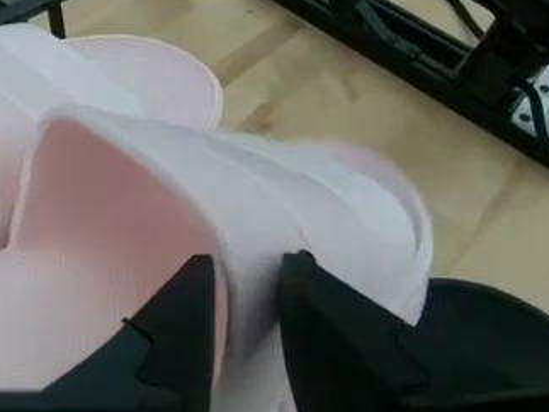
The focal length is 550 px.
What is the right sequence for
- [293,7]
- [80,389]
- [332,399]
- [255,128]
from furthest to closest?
1. [293,7]
2. [255,128]
3. [332,399]
4. [80,389]

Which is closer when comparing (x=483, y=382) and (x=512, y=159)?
(x=483, y=382)

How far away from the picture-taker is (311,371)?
8.7cm

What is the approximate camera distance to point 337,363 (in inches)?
3.03

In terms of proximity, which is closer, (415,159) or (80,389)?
(80,389)

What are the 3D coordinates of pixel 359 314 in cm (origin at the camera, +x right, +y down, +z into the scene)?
(1.2, 1.5, 8.1)

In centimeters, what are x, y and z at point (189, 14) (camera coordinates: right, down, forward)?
(-8.5, -19.1, 53.8)

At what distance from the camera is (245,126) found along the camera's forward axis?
1.542 ft

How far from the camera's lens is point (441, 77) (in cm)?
54.6

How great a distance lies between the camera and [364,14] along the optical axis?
0.550 m

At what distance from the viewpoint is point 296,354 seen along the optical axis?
9.5 cm

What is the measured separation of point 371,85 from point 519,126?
5.28 inches

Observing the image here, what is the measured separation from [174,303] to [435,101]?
1.685ft

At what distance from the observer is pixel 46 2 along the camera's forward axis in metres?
0.480

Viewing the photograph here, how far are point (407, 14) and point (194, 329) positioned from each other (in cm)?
57.2

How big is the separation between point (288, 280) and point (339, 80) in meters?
0.463

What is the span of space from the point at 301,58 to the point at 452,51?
14.7cm

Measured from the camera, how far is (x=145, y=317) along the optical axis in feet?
0.246

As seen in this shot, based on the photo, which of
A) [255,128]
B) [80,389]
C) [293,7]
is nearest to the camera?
[80,389]

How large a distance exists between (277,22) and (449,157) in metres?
0.215

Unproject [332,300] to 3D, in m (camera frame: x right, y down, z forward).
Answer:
(0.008, 0.014, 0.085)

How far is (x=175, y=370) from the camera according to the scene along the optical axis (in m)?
0.062

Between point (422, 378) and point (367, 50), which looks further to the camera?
point (367, 50)
